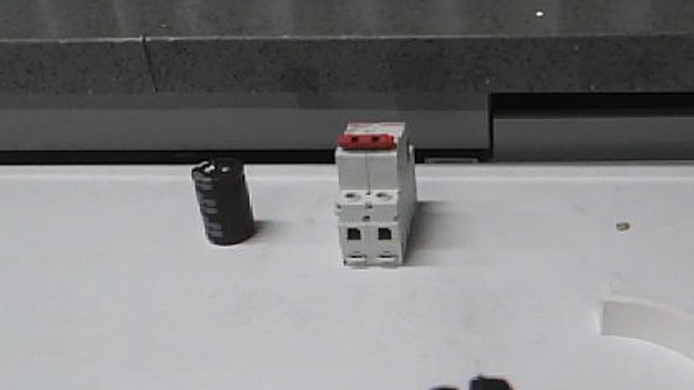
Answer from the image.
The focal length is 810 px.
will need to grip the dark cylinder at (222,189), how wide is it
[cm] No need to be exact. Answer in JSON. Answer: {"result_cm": 3}
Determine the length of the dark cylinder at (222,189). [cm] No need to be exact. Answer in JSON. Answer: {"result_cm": 5}
